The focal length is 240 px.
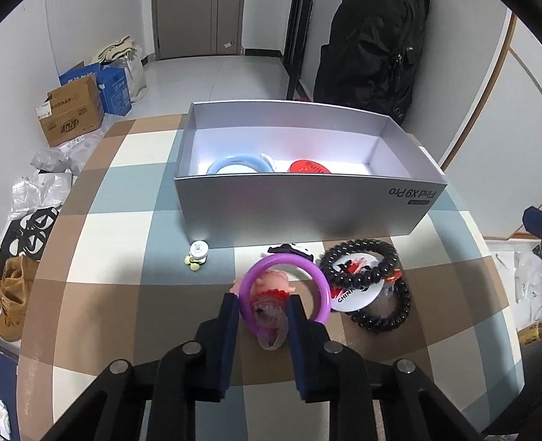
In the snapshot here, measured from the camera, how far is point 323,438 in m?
0.09

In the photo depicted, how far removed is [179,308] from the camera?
130 millimetres

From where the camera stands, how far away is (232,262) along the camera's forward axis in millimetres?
155

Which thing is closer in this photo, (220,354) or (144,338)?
(220,354)

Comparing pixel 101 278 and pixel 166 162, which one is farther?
pixel 166 162

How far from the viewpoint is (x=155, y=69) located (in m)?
1.61

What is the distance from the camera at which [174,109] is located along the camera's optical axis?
3.687 ft

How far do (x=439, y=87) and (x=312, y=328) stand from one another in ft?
1.66

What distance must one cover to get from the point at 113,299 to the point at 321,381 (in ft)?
0.44

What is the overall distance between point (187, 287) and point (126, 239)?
6.3cm

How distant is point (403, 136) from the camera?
0.604 ft

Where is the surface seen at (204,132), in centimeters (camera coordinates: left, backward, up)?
(5.5, -19.0, 7.5)

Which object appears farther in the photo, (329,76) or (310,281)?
(329,76)

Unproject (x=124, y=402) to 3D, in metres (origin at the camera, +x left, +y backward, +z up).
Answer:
(0.042, -0.044, -0.051)

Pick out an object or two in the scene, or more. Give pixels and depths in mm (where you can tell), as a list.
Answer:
- bangle (285, 290)
- checked desk (136, 227): 162 mm
- grey box (300, 207): 140 mm
- white badge (366, 297): 127 mm
- clear ring (271, 329)

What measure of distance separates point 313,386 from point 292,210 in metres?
0.10

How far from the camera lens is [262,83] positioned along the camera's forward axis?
1.45m

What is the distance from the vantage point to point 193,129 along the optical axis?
0.17m
